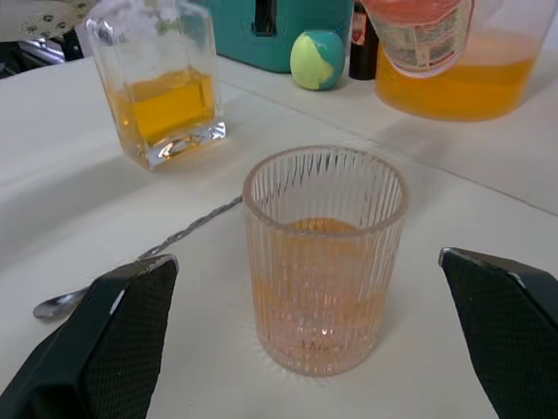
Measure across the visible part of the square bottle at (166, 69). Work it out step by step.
Real size ≈ 10.1 cm
Edges: (105, 92), (214, 52)
Size in the image = √((214 - 105)² + (92 - 52)²) = 116 px
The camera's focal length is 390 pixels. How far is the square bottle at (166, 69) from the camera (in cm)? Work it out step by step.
Depth = focal length · real size / size in the image = 390 · 10.1 / 116 = 34.0 cm
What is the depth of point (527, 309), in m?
0.069
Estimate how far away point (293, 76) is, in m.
0.486
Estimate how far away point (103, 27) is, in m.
0.290
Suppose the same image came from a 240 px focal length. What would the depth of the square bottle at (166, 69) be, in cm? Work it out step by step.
Depth = focal length · real size / size in the image = 240 · 10.1 / 116 = 20.9 cm
